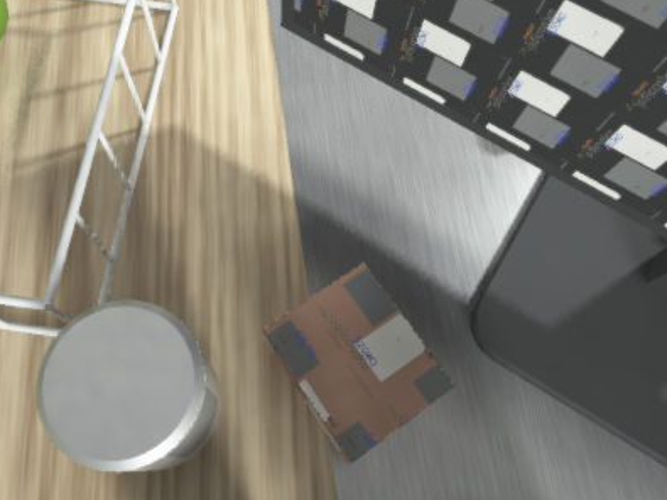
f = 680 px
i need the depth for the can at pixel (127, 389) 29.4 cm.
What's the range from the camera to point (298, 443)? 40.0 cm.
Can you tell me which is farther away, point (98, 217) or point (186, 331)? Point (98, 217).
